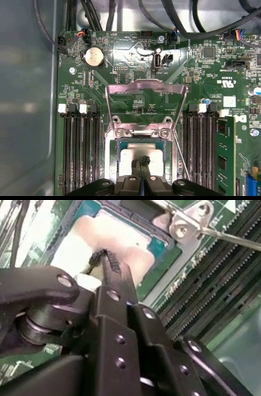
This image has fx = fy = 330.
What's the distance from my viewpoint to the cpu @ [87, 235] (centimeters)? Along the camera's viewing axis, the cpu @ [87, 235] is 14.9cm out.
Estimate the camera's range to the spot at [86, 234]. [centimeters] The spot at [86, 234] sits 14.9cm from the camera.
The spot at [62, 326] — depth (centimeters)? The camera is separated from the spot at [62, 326] by 11.2cm.
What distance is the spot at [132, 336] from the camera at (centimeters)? The scene depth at the spot at [132, 336] is 10.2cm.
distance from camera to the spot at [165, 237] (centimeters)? Looking through the camera, the spot at [165, 237] is about 15.9cm away.
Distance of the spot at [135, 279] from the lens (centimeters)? The camera sees the spot at [135, 279] at a depth of 16.4cm.
